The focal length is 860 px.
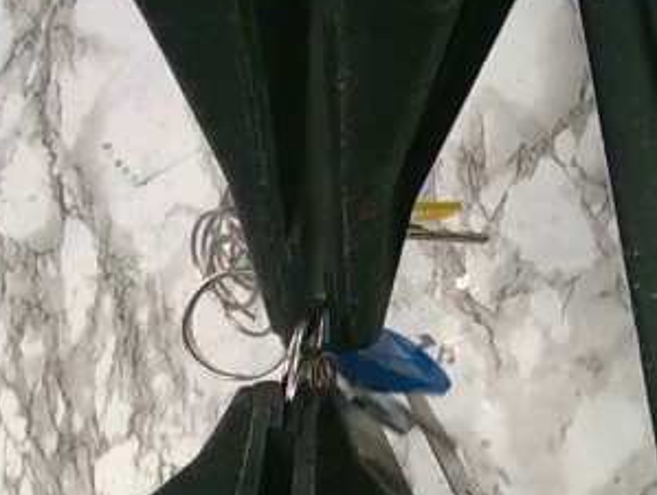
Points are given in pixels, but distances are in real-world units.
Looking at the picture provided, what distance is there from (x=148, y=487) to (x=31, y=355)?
0.364 feet

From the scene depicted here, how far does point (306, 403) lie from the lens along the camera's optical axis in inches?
5.45

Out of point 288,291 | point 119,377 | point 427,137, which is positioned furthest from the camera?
point 119,377

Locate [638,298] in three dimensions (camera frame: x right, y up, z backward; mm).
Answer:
(136, -22, -377)

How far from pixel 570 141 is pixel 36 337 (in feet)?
1.00

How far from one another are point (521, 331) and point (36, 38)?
37.3cm

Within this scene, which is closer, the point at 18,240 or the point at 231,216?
the point at 231,216

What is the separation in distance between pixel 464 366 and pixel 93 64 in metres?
0.30

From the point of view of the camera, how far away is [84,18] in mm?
557

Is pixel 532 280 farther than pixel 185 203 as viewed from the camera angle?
No

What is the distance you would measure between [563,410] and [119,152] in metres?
0.29

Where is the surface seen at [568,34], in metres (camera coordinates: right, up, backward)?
(0.118, 0.104, -0.429)

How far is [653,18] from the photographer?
1.377ft

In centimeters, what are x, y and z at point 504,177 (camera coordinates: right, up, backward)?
(8.4, 3.3, -41.6)

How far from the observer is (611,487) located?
350 millimetres

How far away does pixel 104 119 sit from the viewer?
521 mm

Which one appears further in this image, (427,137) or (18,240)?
(18,240)

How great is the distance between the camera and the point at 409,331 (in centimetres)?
40.6

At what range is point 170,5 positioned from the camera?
114 millimetres

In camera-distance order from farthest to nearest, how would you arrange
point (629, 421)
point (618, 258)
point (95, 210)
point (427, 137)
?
point (95, 210) > point (618, 258) > point (629, 421) > point (427, 137)

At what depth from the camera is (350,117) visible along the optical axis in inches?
4.76

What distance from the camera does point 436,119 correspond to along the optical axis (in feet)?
0.41
